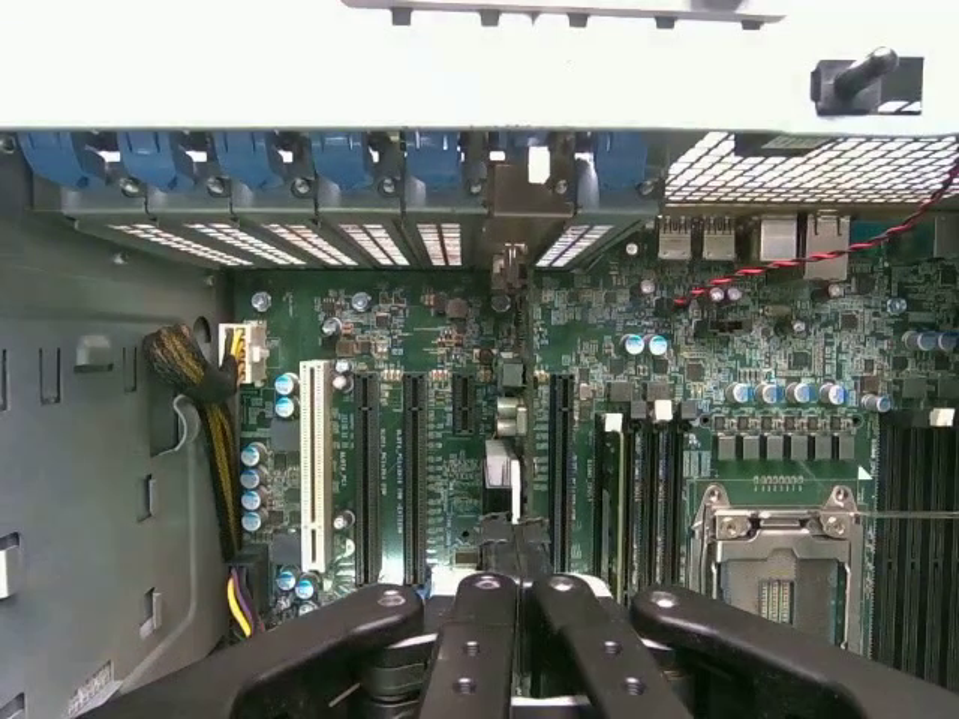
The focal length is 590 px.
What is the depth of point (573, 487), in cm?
25.1
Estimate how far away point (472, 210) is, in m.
0.14
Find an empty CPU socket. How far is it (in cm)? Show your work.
Position in the image: (773, 531)
Edge pixels: (689, 562), (863, 568)
Size in the image = √((863 - 689)² + (568 - 562)²) = 174 px
True size ≈ 7.7 cm
Distance = focal length · true size / size in the image = 590 · 7.7 / 174 = 26.1 cm
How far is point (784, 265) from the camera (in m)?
0.23
